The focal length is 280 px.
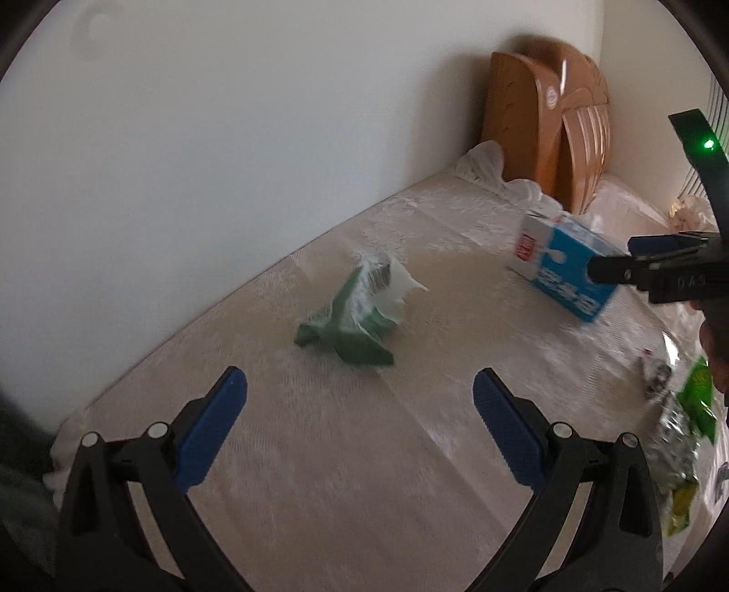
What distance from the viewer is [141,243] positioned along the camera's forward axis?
0.561ft

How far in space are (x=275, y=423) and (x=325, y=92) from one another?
10.66 inches

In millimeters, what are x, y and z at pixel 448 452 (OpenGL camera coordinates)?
(57, -101, -156)

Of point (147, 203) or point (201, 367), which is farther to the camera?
point (201, 367)

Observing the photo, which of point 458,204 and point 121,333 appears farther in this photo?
point 458,204

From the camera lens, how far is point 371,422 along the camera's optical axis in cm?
17.4

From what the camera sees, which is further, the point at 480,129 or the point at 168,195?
the point at 480,129

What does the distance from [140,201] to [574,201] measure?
624 mm

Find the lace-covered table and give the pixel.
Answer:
(319, 478)

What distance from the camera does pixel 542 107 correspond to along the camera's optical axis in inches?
9.54

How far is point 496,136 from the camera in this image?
0.316 meters

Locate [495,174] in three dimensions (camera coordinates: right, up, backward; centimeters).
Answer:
(18.7, 16.9, -33.2)

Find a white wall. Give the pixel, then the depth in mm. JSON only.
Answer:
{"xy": [228, 137], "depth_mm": 174}

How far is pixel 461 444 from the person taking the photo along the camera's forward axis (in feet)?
0.517

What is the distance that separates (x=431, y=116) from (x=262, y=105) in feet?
0.698

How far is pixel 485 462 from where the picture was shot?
0.148m

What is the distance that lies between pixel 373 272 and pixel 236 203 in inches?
5.15

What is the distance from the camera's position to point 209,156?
0.570 feet

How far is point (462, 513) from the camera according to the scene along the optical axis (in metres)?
0.128
